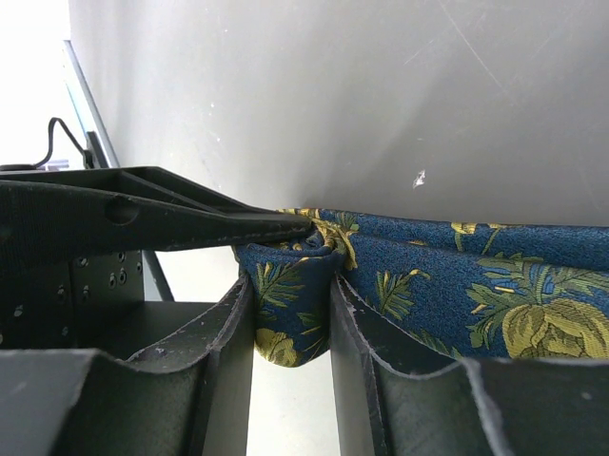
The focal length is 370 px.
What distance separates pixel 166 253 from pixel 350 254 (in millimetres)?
284

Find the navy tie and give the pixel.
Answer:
(457, 276)

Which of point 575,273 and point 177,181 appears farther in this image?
point 177,181

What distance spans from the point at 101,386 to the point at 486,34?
112 mm

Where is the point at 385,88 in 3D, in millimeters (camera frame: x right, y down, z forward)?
(27, -48, 125)

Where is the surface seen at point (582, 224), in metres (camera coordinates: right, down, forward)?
(0.066, -0.002, 0.087)

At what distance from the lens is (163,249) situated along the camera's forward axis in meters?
0.12

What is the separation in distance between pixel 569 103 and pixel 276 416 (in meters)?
0.09

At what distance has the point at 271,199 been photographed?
196 millimetres

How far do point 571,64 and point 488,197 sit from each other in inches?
1.42

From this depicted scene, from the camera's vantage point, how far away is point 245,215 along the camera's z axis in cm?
14.8

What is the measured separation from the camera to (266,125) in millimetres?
186

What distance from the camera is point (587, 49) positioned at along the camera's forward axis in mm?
81

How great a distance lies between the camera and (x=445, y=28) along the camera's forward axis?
10.4cm

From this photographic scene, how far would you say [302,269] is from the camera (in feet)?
0.40

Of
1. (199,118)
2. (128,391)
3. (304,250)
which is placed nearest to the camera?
(128,391)

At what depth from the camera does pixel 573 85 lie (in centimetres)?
8.4

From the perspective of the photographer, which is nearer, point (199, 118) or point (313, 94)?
point (313, 94)
